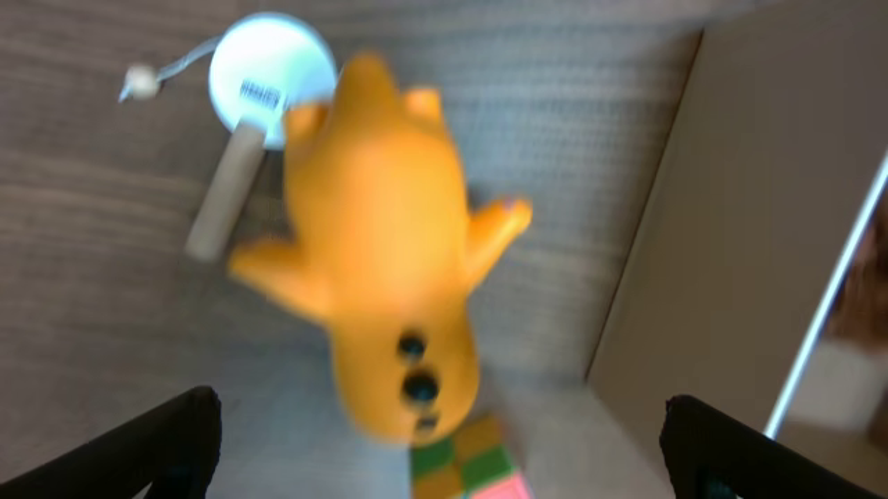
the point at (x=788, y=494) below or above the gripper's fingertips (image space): below
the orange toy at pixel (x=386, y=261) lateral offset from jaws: left: 0.8 in
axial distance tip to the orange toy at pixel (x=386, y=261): 2.5 in
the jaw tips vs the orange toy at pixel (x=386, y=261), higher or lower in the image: lower
